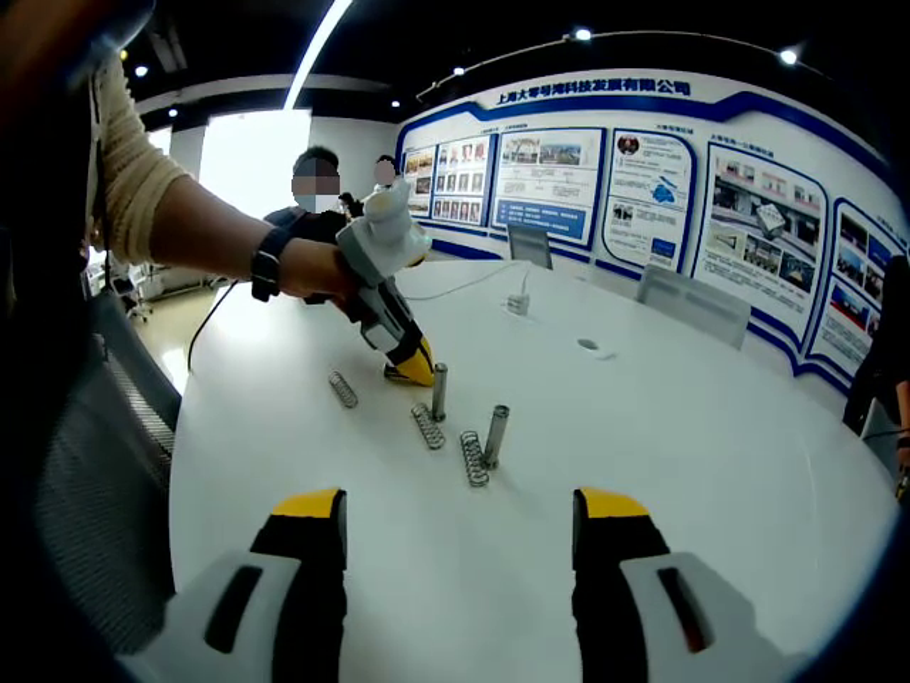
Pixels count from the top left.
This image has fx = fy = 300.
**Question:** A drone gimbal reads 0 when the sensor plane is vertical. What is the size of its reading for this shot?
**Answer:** 24°

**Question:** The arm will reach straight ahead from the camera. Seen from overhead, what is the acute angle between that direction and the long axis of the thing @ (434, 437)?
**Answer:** 27°

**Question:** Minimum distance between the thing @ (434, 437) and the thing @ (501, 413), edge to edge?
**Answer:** 3.8 centimetres

